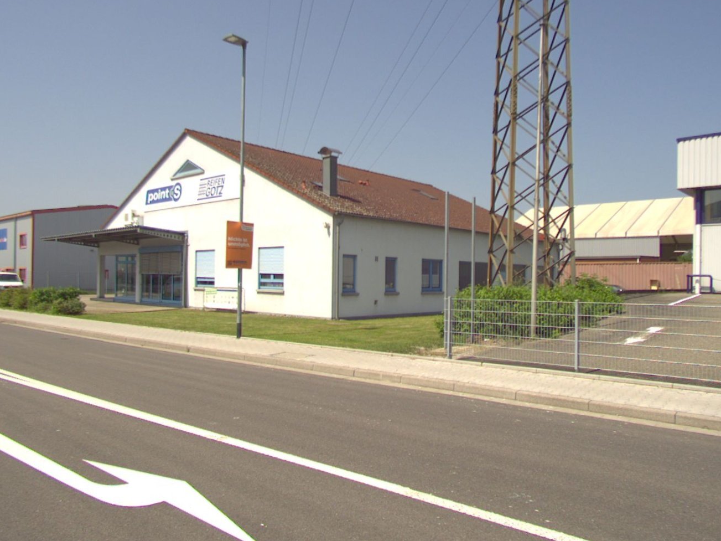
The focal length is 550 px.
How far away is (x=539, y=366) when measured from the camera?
31.6 feet

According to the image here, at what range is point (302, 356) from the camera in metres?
11.4

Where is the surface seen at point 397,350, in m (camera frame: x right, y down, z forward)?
(0.78, 1.67, 11.82)

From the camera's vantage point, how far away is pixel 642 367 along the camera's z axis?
915cm

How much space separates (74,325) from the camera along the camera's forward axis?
19210 millimetres

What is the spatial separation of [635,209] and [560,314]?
178 ft

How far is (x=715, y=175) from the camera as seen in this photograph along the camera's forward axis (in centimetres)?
2269

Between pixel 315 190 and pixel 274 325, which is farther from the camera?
pixel 315 190

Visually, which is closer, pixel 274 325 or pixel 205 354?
pixel 205 354

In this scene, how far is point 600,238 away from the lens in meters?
56.0

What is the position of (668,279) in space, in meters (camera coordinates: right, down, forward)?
(21.37, 0.63, 38.29)

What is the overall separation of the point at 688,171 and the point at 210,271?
71.1 feet

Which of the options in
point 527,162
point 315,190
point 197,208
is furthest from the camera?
point 197,208

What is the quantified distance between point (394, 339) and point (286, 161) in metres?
17.3

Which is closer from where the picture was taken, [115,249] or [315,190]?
[315,190]

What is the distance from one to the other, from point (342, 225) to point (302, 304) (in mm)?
3439

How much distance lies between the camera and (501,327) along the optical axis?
12.9m

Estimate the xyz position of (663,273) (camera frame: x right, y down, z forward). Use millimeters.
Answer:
(21175, 227, 38446)

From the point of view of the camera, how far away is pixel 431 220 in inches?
1051

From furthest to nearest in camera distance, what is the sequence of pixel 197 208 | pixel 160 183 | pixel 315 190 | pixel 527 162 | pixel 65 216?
pixel 65 216 > pixel 160 183 > pixel 197 208 > pixel 315 190 > pixel 527 162

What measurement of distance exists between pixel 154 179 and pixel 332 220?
1402 centimetres

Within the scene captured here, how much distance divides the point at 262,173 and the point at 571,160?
12.3 meters

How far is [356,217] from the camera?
69.4 feet
